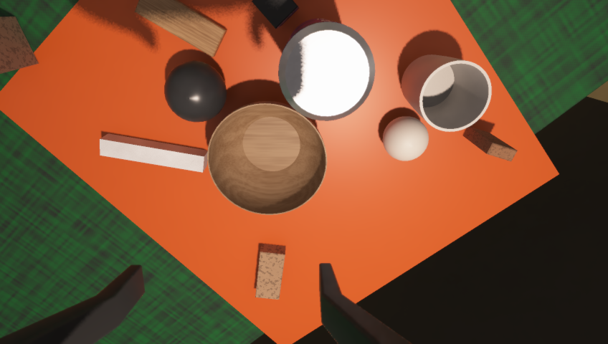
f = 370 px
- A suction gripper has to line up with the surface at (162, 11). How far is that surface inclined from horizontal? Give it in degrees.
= 0
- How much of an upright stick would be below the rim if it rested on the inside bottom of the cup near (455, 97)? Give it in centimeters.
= 6
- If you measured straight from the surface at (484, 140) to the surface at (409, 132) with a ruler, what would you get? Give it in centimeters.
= 6
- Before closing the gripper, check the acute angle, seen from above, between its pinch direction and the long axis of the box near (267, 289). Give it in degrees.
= 82
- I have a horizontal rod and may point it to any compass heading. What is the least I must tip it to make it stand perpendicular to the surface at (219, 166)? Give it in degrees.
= 18
